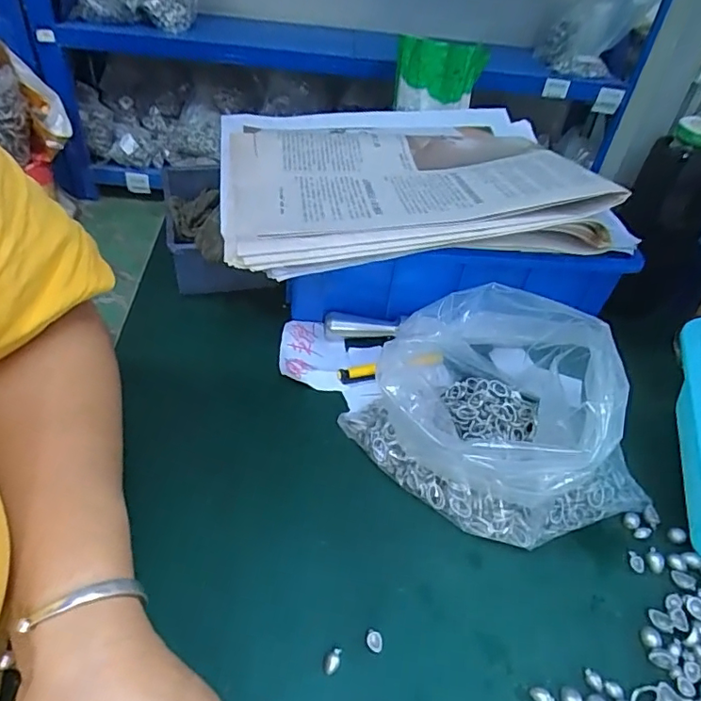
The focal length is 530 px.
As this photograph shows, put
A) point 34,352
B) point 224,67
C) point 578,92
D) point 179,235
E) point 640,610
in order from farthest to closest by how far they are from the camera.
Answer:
point 224,67 > point 578,92 > point 179,235 > point 640,610 > point 34,352

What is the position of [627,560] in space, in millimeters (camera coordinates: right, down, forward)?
(168, 127, 320)

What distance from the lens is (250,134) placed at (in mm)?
496

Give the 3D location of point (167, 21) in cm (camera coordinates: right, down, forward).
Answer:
(-71.0, -127.6, 204.0)

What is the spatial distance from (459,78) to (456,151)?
111.2cm

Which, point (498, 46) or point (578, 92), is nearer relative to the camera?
point (578, 92)

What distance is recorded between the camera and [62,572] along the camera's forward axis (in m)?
0.20

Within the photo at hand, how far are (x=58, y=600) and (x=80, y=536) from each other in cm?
2.5

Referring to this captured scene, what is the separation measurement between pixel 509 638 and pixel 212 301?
33.6cm

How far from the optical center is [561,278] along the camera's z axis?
1.339 ft

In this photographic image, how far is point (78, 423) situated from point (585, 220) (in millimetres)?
339

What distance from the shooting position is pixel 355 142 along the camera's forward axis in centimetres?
49.4

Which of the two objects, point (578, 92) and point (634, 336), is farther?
point (578, 92)

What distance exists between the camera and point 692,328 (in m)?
0.37

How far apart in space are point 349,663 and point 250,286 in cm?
31.1

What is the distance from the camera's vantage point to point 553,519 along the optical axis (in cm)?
32.1

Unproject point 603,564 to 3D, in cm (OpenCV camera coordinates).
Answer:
(15.4, 13.0, 32.0)

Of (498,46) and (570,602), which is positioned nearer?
(570,602)

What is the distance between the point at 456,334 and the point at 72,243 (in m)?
0.24

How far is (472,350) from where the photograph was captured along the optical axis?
0.38 meters

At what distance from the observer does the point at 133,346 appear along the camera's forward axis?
1.347 ft

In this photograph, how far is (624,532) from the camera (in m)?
0.33

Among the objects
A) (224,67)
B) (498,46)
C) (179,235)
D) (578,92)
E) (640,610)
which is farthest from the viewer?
(224,67)
